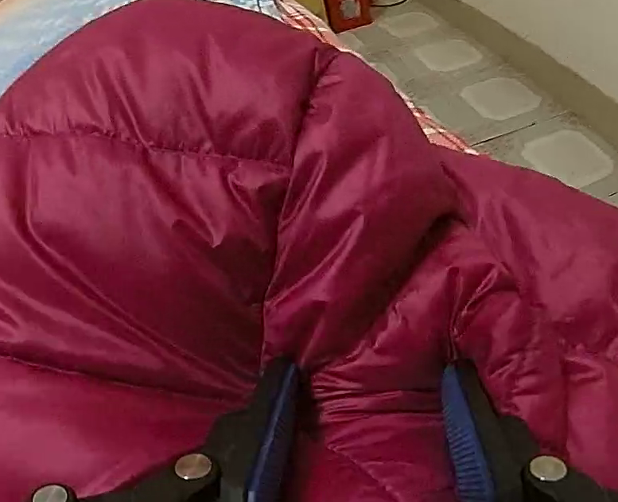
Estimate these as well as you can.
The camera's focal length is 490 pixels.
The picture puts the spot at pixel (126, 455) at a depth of 10.0 cm.
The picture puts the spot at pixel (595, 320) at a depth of 11.2 cm.
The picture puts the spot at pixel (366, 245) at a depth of 11.0 cm.
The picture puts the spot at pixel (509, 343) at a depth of 10.6 cm.
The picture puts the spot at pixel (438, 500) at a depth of 8.8 cm.
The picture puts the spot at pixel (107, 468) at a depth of 9.7 cm.
